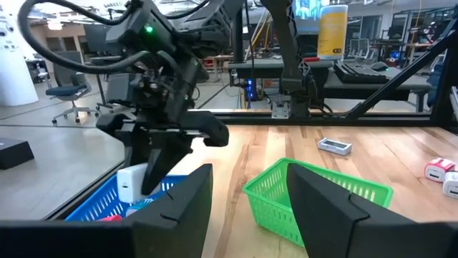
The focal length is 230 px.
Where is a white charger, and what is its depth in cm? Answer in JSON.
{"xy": [131, 175], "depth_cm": 27.0}
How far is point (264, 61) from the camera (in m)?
1.046
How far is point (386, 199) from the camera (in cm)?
26.2
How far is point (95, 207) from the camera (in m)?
0.305
